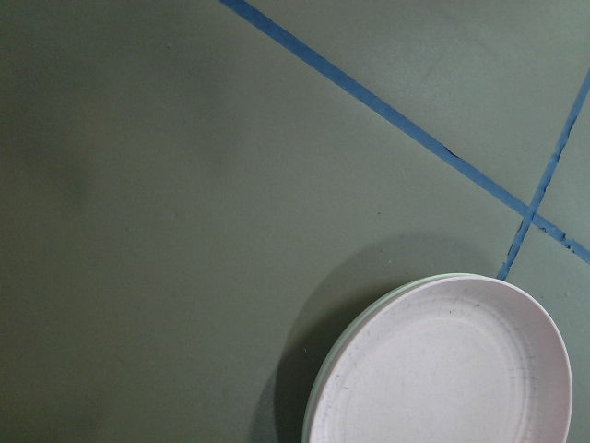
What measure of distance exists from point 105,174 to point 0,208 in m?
0.058

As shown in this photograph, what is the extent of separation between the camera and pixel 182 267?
0.271 metres

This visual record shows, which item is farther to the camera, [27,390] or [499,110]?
[499,110]

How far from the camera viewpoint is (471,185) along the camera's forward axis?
0.344 m

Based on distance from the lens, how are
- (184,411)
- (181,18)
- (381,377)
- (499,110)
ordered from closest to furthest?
1. (181,18)
2. (184,411)
3. (381,377)
4. (499,110)

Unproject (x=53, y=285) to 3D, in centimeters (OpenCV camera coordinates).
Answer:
(-14.0, 3.6, 24.8)

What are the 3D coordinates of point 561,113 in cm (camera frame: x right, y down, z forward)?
(23.1, -9.6, 37.0)

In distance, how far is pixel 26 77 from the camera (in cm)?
23.5

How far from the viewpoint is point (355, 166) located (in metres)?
0.307

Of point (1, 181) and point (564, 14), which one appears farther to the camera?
point (564, 14)

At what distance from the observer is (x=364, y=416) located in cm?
31.2

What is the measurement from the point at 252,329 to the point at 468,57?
0.262 m

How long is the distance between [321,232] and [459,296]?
11.6cm

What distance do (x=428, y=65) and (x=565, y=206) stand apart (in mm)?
186

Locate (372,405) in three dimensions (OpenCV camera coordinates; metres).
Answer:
(0.057, 0.133, 0.314)

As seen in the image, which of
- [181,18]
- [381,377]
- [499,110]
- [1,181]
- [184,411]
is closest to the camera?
[1,181]

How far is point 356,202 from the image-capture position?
0.310m

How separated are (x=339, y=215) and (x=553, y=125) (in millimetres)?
215

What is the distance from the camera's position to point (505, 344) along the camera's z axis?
0.348 m

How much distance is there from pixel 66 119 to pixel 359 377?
0.827 ft

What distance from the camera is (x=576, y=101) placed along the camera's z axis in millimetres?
374

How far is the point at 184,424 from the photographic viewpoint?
28.1 centimetres
